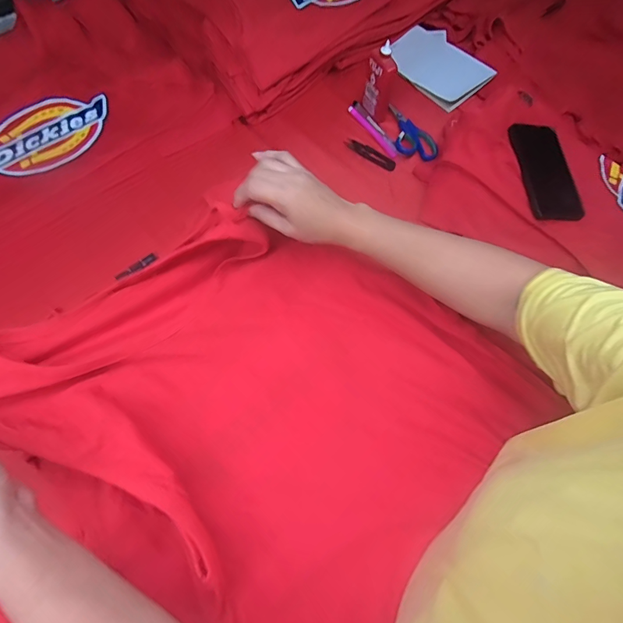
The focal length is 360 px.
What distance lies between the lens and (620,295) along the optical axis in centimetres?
27.9

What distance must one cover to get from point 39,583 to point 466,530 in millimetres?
317

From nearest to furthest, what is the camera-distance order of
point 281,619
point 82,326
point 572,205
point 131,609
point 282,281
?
point 131,609 → point 281,619 → point 82,326 → point 282,281 → point 572,205

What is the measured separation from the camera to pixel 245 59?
0.56 metres

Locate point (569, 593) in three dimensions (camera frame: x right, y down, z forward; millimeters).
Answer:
(138, 151, 194)

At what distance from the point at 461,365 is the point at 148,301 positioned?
37.5cm

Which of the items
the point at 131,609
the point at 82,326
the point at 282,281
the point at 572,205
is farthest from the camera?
the point at 572,205

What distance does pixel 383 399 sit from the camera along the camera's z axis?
0.43m

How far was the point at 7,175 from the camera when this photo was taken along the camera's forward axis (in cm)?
54.9

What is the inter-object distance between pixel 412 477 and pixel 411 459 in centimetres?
1.9

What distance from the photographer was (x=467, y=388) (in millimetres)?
421

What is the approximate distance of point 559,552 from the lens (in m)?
0.21

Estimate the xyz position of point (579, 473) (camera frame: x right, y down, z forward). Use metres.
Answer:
(0.171, 0.103, 0.231)

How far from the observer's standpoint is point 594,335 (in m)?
0.27

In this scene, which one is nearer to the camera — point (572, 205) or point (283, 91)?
point (572, 205)

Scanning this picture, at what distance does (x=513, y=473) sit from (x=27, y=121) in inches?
32.25

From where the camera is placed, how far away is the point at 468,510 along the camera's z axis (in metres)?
0.31

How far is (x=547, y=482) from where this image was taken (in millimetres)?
248

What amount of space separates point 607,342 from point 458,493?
0.730ft

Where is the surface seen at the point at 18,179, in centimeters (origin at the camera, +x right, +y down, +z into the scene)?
(-44.7, -20.1, 55.2)

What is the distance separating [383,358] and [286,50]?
53.8 cm

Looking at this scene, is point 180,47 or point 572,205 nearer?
point 572,205

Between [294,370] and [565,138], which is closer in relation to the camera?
[294,370]
